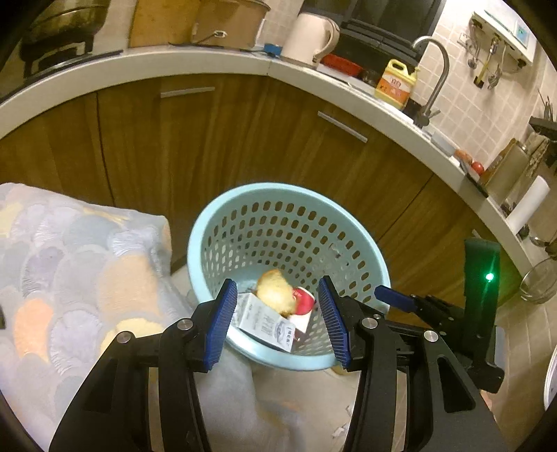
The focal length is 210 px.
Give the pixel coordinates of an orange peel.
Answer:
[277, 290]

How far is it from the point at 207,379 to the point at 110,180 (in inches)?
17.23

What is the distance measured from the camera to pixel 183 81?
1.083ft

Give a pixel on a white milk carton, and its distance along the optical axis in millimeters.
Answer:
(268,322), 289 millimeters

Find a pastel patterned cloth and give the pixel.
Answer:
[70,264]

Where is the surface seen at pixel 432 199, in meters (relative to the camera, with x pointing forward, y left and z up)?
(0.417, -0.373, 0.076)

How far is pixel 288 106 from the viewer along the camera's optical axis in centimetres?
52.2

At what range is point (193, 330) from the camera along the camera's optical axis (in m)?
0.073

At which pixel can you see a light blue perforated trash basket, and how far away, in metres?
[369,257], 0.308 metres

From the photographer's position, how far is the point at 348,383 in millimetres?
632

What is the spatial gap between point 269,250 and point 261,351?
26.9 cm

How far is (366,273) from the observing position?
1.020ft

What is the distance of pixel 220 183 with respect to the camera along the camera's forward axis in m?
0.712

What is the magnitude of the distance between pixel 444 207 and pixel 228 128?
24.25 inches

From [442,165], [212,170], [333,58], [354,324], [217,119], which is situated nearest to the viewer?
[354,324]

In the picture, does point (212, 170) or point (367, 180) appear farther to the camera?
point (212, 170)

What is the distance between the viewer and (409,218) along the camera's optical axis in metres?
0.479

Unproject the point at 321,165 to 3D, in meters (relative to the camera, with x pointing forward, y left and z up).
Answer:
(0.562, -0.117, 0.180)

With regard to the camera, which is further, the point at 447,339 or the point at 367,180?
the point at 367,180

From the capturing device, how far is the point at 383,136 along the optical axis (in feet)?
1.381

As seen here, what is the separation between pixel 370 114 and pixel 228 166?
0.471m
